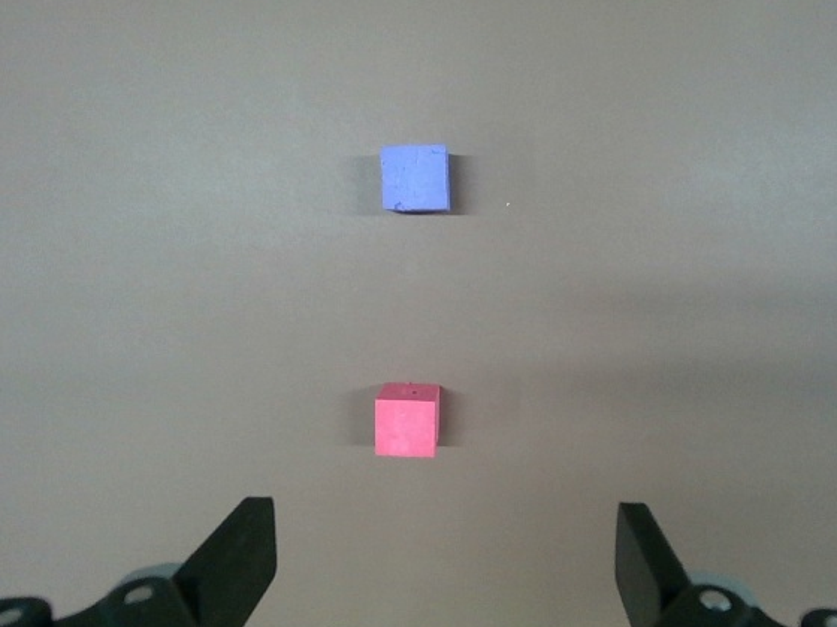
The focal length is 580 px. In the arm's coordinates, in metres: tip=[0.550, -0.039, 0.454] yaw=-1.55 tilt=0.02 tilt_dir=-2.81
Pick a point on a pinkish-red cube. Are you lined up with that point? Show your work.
Pinkish-red cube: pixel (407, 406)
Going straight down, the gripper lands at: (471, 328)
Offset right in the image ≈ -0.063 m
Offset up in the image ≈ -0.070 m
Image right, in the arm's axes = (cos(yaw), sin(yaw)) = (cos(-1.55), sin(-1.55)) = (0.021, -1.000)
Image up, in the arm's axes = (-sin(yaw), cos(yaw)) = (1.000, 0.021)
Move = offset right × image right + offset up × image up = -0.063 × (0.021, -1.000) + (-0.070) × (1.000, 0.021) = (-0.071, 0.062) m
Goal = tip + move = (0.550, -0.039) + (-0.071, 0.062) = (0.479, 0.023) m
Distance to move = √((-0.071)² + 0.062²) = 0.094 m
Lined up (within 0.02 m)? 0.094 ≥ 0.02, so no
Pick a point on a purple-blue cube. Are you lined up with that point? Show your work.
Purple-blue cube: pixel (413, 169)
Going straight down, the gripper lands at: (471, 328)
Offset right in the image ≈ -0.049 m
Offset up in the image ≈ 0.159 m
Image right, in the arm's axes = (cos(yaw), sin(yaw)) = (cos(-1.55), sin(-1.55)) = (0.021, -1.000)
Image up, in the arm's axes = (-sin(yaw), cos(yaw)) = (1.000, 0.021)
Move = offset right × image right + offset up × image up = -0.049 × (0.021, -1.000) + 0.159 × (1.000, 0.021) = (0.158, 0.052) m
Goal = tip + move = (0.550, -0.039) + (0.158, 0.052) = (0.708, 0.013) m
Distance to move = √(0.158² + 0.052²) = 0.166 m
Lined up (within 0.02 m)? 0.166 ≥ 0.02, so no
